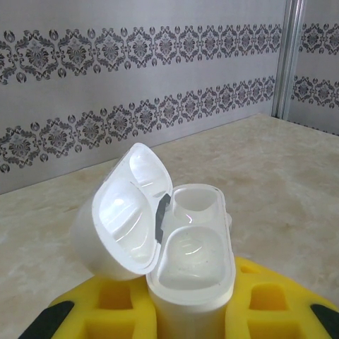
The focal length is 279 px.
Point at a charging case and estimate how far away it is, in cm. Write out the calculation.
Location: (192, 261)
Endpoints: (100, 186), (231, 294)
Apparent span = √((231 - 100)² + (294 - 186)²) = 170 px
Physical span ≈ 4.4 cm
Distance from the camera = focal length · physical span / apparent span = 279 · 4.4 / 170 = 7.2 cm
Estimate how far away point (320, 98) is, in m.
0.760
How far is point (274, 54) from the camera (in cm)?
76.8
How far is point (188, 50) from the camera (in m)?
0.589
